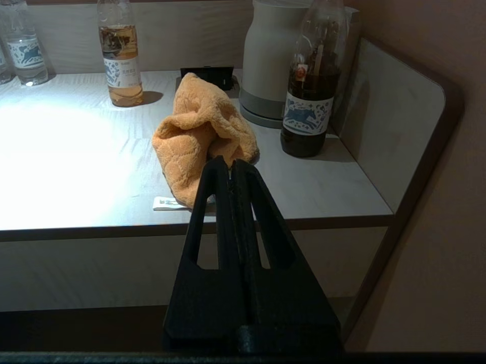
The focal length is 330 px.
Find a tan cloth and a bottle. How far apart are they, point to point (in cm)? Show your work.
Tan cloth: pixel (206, 130), depth ≈ 42.9 cm
Bottle: pixel (314, 76), depth ≈ 40.3 cm
Gap in the image plane ≈ 14.8 cm
Depth gap = 42.9 - 40.3 = 2.6 cm
Straight-line distance = sqrt(gap in the image plane^2 + depth gap^2) = sqrt(14.8^2 + 2.6^2) = 15.0 cm
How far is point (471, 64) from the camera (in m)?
0.30
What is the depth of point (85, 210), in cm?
40.1
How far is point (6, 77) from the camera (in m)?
0.75
